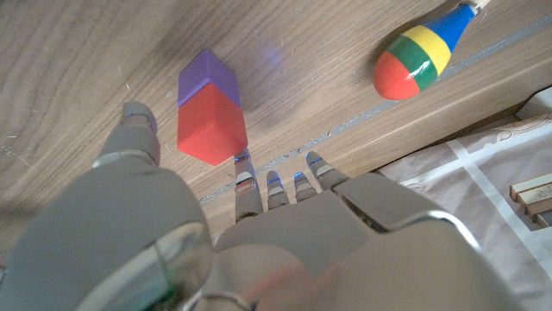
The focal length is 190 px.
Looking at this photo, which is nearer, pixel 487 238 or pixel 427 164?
pixel 487 238

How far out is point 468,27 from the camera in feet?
0.705

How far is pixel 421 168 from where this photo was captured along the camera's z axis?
1.454 feet

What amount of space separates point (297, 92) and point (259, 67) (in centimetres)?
5.9

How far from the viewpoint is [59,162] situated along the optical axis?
0.250 m

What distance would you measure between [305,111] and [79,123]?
0.867 feet

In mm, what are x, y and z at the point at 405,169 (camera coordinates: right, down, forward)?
(320, 21, 461)

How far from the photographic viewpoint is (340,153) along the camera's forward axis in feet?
1.287

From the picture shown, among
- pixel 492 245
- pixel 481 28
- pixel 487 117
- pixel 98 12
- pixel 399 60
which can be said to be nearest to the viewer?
pixel 98 12

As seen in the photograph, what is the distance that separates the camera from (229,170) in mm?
356

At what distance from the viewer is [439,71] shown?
18.2cm

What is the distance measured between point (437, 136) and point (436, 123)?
76 millimetres

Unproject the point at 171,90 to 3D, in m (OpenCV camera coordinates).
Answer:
(-0.104, -0.067, 0.201)

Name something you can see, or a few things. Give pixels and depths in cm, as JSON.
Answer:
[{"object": "red block", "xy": [211, 125], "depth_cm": 13.6}, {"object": "purple block", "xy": [208, 81], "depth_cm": 15.4}]

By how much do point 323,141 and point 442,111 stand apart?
0.712 ft

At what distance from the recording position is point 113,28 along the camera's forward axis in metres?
0.148

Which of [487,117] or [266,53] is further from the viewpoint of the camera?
[487,117]

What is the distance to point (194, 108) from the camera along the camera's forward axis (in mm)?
151
